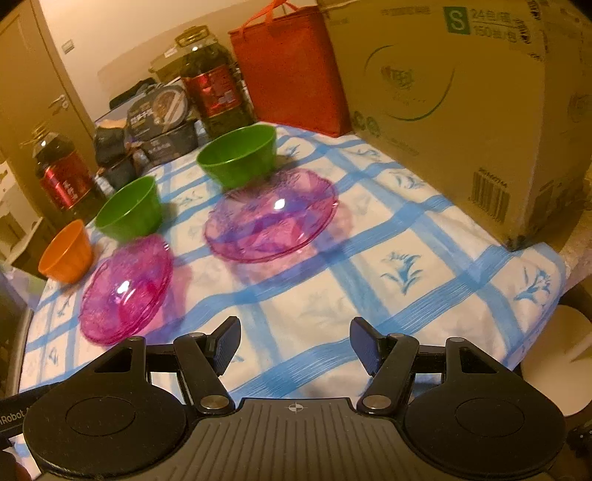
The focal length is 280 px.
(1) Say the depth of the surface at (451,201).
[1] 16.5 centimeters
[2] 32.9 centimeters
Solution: 2
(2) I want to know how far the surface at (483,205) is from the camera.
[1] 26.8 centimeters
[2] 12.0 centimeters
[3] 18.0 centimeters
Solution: 1
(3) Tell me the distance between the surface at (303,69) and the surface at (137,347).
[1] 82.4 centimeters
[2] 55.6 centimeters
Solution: 2
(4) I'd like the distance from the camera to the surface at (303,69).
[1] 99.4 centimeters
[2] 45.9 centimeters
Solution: 2
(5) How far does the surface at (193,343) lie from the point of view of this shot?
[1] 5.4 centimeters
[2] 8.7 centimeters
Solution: 2
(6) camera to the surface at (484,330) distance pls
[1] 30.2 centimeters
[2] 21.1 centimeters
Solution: 2
